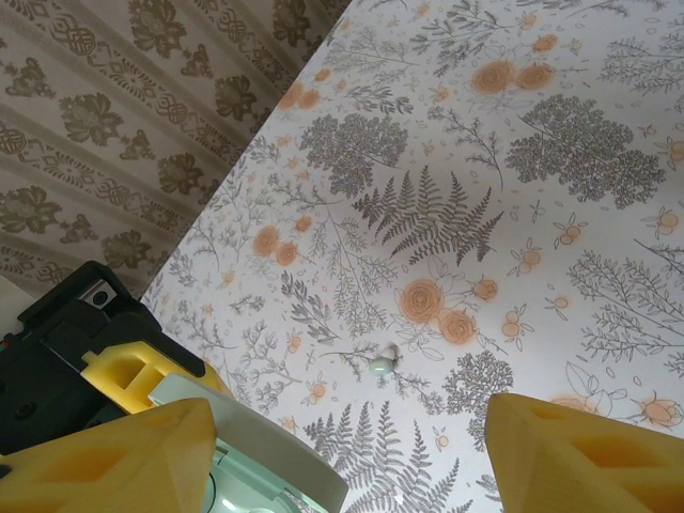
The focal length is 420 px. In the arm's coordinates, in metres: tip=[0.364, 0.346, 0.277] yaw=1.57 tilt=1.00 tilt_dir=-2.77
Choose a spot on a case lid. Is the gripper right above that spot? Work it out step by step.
Case lid: at (267, 454)
Spot straight below the gripper: (528, 443)
Error right in the picture ≈ -0.037 m
Error up in the picture ≈ -0.007 m
Picture right, in the arm's axes = (cos(yaw), sin(yaw)) = (cos(1.57), sin(1.57)) = (0.001, 1.000)
Picture up, in the arm's axes = (-sin(yaw), cos(yaw)) = (-1.000, 0.001)
Move = error right × picture right + error up × picture up = -0.037 × (0.001, 1.000) + (-0.007) × (-1.000, 0.001) = (0.007, -0.037) m
New position = tip + move = (0.364, 0.346) + (0.007, -0.037) = (0.371, 0.309) m
Length of the move = √(0.007² + (-0.037)²) = 0.038 m
Lined up (within 0.02 m)? 0.038 ≥ 0.02, so no
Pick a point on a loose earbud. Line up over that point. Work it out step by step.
Loose earbud: at (383, 366)
Spot straight below the gripper: (528, 443)
Error right in the picture ≈ -0.104 m
Error up in the picture ≈ 0.065 m
Picture right, in the arm's axes = (cos(yaw), sin(yaw)) = (cos(1.57), sin(1.57)) = (0.001, 1.000)
Picture up, in the arm's axes = (-sin(yaw), cos(yaw)) = (-1.000, 0.001)
Move = error right × picture right + error up × picture up = -0.104 × (0.001, 1.000) + 0.065 × (-1.000, 0.001) = (-0.065, -0.104) m
New position = tip + move = (0.364, 0.346) + (-0.065, -0.104) = (0.299, 0.242) m
Length of the move = √((-0.065)² + (-0.104)²) = 0.123 m
Lined up before the move (within 0.02 m)? 0.123 ≥ 0.02, so no
